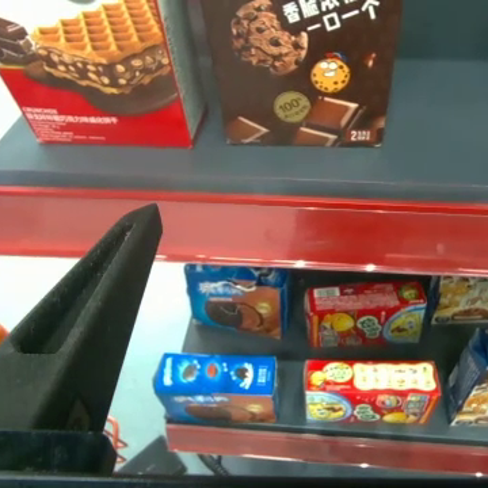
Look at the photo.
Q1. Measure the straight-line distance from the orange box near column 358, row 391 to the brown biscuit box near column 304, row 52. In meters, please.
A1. 0.385

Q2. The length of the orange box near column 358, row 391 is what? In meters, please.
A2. 0.150

